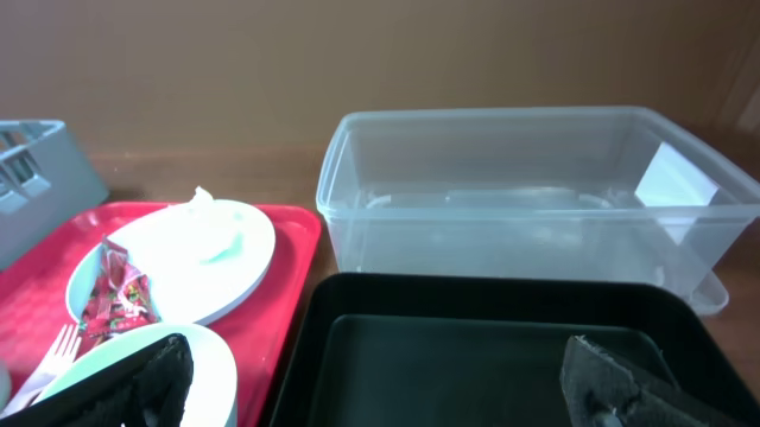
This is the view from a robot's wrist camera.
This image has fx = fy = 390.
- Sideways distance, fingertips to the black tray at column 429, row 350? Use centimetres. Count left as positive.
= -3.9
- The plate at column 198, row 288 is on the left or the right of the end effector?
= left
- How far forward must the end effector still travel before its fingertips draw level with the black tray at column 429, row 350? Use centimetres.
= 15.0
